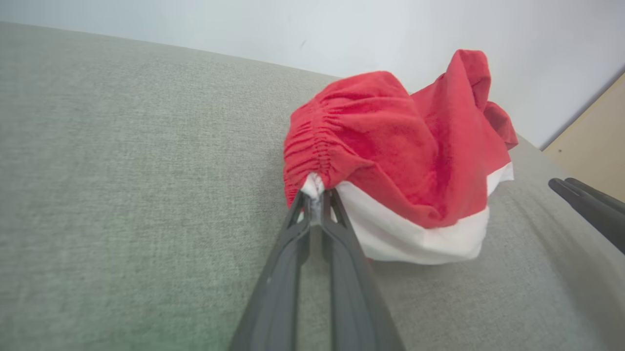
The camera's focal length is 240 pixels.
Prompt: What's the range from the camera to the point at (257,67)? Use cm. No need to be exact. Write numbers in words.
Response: twenty-nine centimetres

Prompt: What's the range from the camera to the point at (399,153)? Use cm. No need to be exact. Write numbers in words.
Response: thirteen centimetres

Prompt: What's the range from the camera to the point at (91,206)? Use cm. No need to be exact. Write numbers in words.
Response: eleven centimetres

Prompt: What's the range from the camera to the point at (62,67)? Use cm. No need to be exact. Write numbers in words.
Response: eighteen centimetres

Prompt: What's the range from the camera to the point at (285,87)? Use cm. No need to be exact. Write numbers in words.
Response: twenty-seven centimetres

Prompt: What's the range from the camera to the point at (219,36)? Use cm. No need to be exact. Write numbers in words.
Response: forty-four centimetres

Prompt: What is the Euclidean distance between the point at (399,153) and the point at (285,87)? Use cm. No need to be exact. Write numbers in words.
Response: eighteen centimetres

